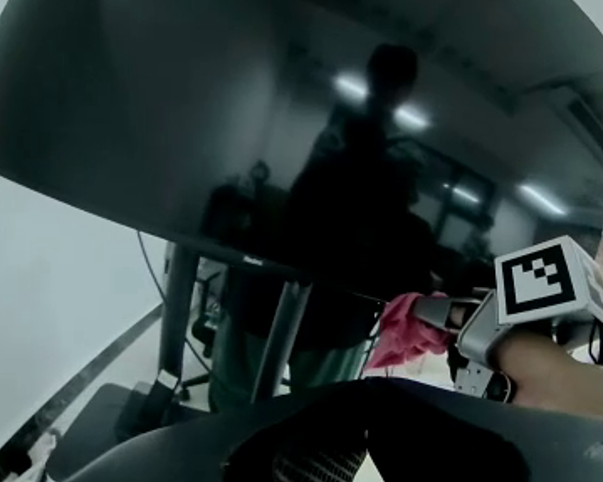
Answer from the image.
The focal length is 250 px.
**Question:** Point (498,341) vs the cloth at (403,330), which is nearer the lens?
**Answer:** The closer one is point (498,341).

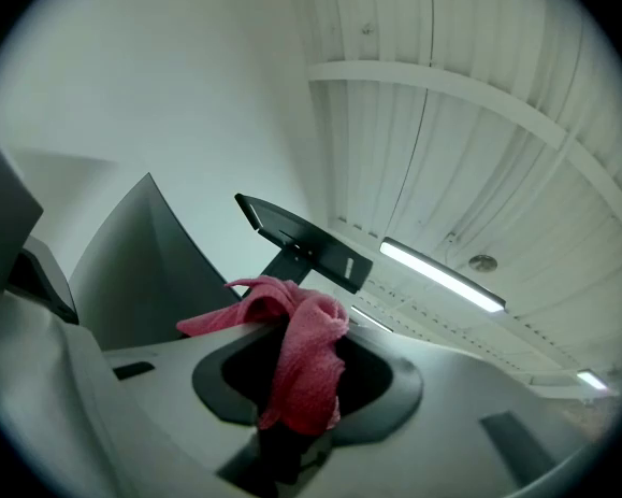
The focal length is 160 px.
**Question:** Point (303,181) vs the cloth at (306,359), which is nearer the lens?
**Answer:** The closer one is the cloth at (306,359).

